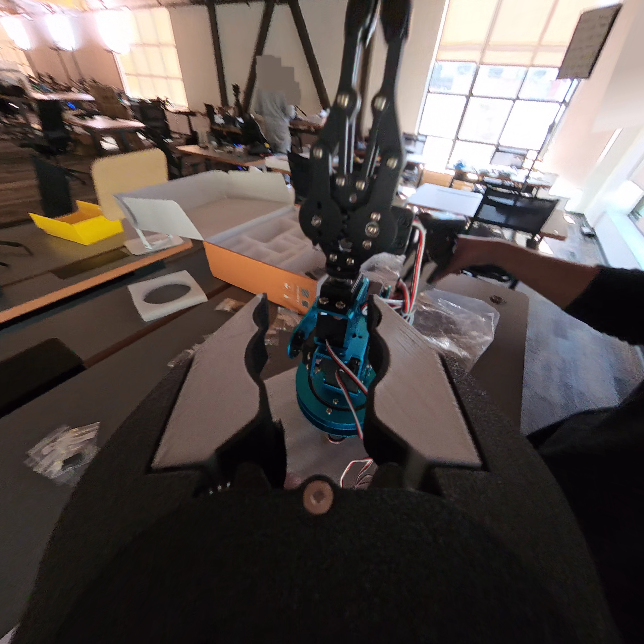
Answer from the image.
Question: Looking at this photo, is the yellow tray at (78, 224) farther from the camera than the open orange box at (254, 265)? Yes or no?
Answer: Yes

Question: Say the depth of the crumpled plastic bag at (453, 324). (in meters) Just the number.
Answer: 0.554

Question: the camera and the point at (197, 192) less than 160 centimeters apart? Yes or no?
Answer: Yes

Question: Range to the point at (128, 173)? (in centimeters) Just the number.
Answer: 105.7

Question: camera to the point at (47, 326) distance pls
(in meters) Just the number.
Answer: 0.483

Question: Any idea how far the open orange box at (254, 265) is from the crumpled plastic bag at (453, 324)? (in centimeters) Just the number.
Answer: 41.9

